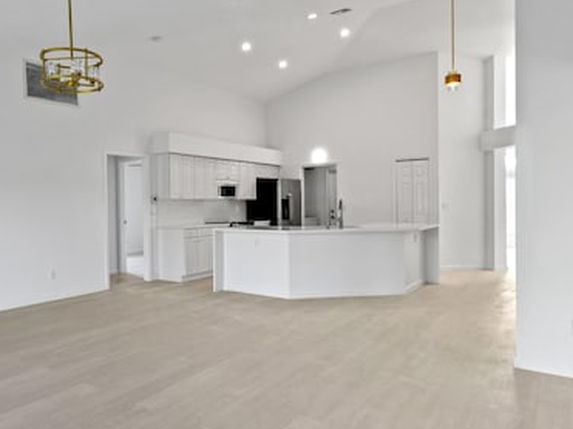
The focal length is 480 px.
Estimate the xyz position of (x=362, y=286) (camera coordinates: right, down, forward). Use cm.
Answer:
(96, 95, 658)

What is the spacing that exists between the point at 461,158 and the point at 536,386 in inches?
248

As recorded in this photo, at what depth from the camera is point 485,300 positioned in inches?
259

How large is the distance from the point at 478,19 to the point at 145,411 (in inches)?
301

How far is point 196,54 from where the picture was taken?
7.68 meters

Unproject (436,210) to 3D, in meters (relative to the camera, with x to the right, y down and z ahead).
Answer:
(2.60, -0.07, 9.10)

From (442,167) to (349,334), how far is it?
530 cm

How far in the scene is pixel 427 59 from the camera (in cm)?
913

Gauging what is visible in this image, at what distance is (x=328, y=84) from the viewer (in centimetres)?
1008

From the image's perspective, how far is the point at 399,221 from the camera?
9442 mm

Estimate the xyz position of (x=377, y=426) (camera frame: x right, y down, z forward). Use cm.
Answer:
(50, 121, 284)

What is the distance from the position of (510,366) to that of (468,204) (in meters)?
5.80

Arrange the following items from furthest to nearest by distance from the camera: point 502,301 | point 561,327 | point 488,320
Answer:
point 502,301
point 488,320
point 561,327

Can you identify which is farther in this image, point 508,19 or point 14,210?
point 508,19

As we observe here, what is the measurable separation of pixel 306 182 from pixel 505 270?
4106 millimetres

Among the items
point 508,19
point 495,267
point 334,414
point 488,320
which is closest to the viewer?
point 334,414

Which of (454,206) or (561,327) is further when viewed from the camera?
(454,206)

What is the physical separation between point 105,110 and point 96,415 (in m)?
5.21

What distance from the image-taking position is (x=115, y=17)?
4.93m

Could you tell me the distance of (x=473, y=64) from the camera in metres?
9.37

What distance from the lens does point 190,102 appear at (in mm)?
8537

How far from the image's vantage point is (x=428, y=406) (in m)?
3.16
